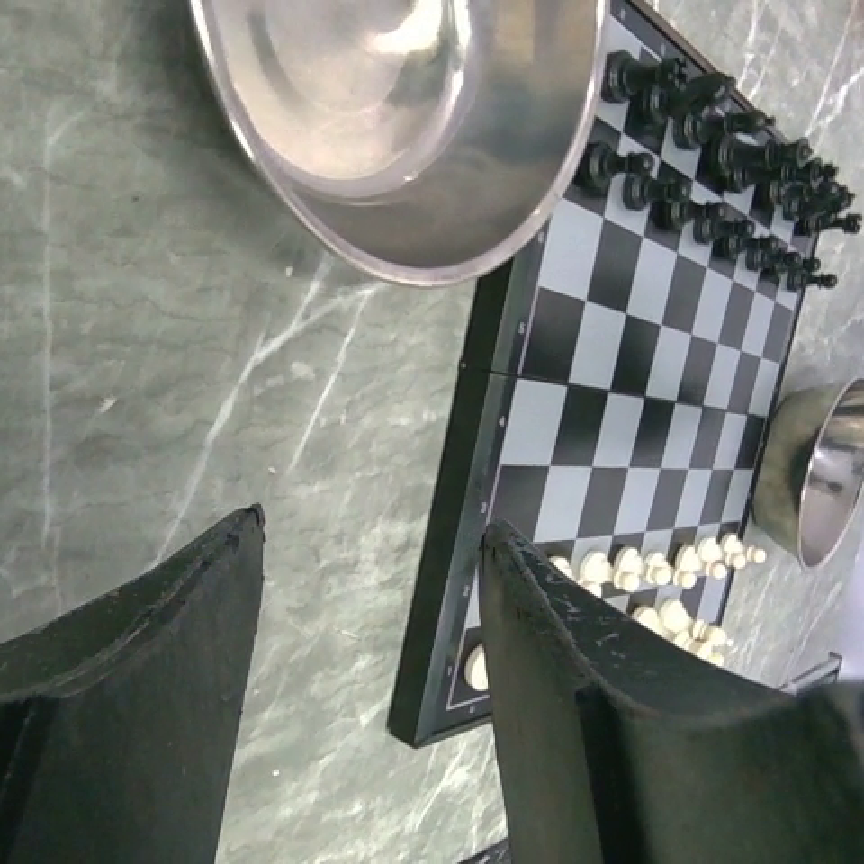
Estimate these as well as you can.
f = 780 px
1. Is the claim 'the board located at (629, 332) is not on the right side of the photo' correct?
No
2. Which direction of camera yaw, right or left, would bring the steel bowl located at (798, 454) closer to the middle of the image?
Right
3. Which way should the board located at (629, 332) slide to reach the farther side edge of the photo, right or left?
Left
